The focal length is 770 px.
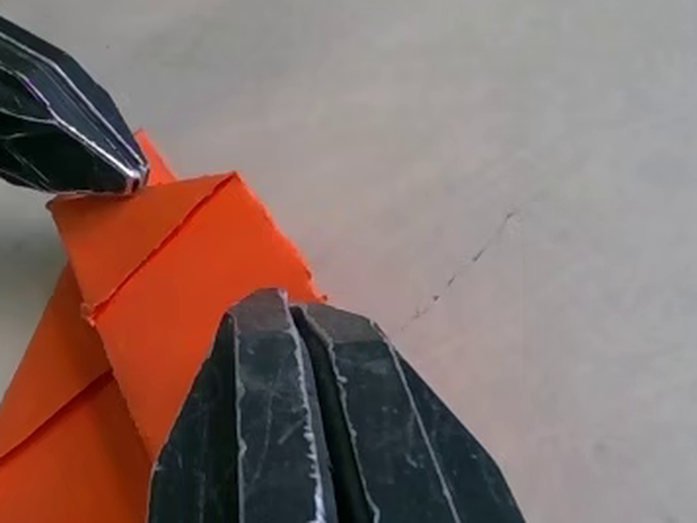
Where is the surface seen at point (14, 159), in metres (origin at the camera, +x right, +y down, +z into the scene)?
(-0.067, -0.020, 0.146)

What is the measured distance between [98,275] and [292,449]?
3.65 inches

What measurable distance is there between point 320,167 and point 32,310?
0.075 metres

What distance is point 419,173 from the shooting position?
0.174 meters

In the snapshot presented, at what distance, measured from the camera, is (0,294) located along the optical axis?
0.173m

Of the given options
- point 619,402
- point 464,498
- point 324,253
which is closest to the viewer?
point 464,498

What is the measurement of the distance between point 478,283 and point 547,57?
0.066 metres

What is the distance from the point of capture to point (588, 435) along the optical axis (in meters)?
0.128

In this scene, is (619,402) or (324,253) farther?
(324,253)

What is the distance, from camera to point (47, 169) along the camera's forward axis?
146mm

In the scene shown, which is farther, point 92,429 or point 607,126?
point 607,126

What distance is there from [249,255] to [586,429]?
0.200 feet

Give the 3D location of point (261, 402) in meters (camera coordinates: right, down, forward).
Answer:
(-0.008, 0.013, 0.070)

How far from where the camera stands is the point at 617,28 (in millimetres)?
185

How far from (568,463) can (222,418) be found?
0.243 ft

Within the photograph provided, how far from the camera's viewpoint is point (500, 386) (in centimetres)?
13.6

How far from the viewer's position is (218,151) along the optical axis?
191mm

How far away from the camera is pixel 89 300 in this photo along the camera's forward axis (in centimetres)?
14.2

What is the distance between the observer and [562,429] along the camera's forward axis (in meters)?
0.129

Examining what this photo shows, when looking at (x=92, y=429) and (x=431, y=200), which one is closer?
(x=92, y=429)

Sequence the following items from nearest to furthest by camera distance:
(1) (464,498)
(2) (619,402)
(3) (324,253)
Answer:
(1) (464,498) < (2) (619,402) < (3) (324,253)

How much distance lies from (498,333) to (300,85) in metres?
0.093

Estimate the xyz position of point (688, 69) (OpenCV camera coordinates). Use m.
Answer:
(0.072, -0.041, 0.171)
